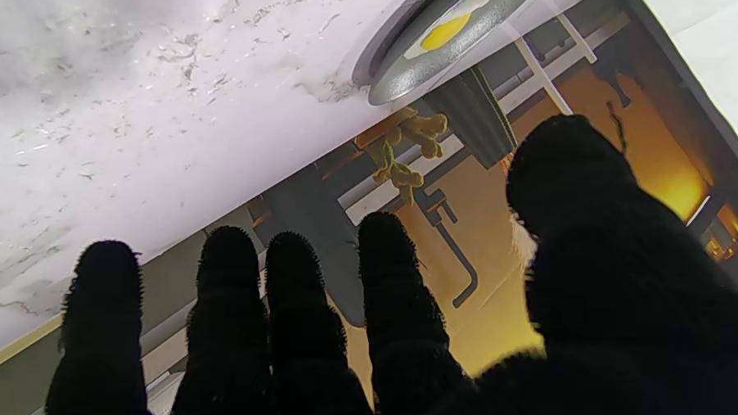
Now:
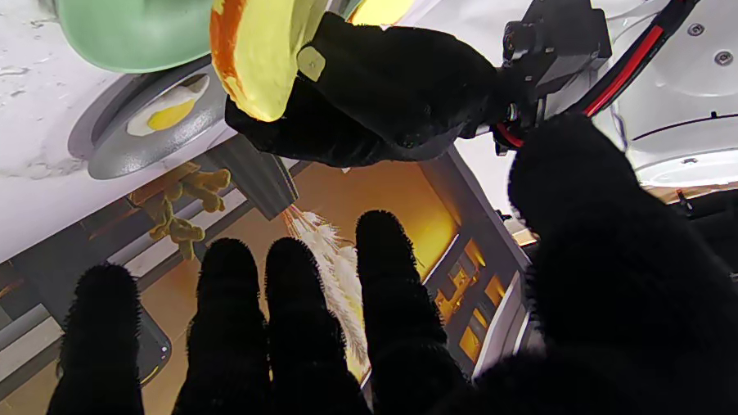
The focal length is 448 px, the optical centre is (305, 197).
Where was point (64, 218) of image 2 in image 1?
[310, 154]
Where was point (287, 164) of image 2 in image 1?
[506, 108]
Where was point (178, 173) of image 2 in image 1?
[397, 118]
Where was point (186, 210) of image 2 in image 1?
[406, 155]
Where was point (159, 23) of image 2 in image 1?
out of view
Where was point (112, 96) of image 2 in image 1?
[415, 0]
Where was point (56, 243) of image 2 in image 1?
[296, 181]
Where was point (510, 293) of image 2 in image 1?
out of view
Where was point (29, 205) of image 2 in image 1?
[300, 133]
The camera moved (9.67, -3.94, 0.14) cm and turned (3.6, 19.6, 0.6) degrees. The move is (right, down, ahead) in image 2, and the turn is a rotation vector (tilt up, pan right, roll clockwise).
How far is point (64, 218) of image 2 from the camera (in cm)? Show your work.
Same point in image 1: (310, 154)
Lens distortion: small
Without the rotation = (310, 154) rotated by (-3.6, -19.6, -0.6) degrees = (151, 182)
Shift in x = 151 − 64 = 87 px
Pixels from centre = 151 − 305 = -154 px
Depth = (focal length × move right − pixels from centre × move ahead) / shift = (448 × 9.67 − (-154) × 0.14) / 87 = (4332.16 − (-21.56)) / 87 = 4353.72 / 87 = 50.0 cm
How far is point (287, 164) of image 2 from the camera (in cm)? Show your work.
Same point in image 1: (506, 108)
Lens distortion: small
Without the rotation = (506, 108) rotated by (-3.6, -19.6, -0.6) degrees = (339, 142)
Shift in x = 339 − 287 = 52 px
Pixels from centre = 339 − 305 = 34 px
Depth = (focal length × move right − pixels from centre × move ahead) / shift = (448 × 9.67 − 34 × 0.14) / 52 = (4332.16 − 4.76) / 52 = 4327.4 / 52 = 83.2 cm
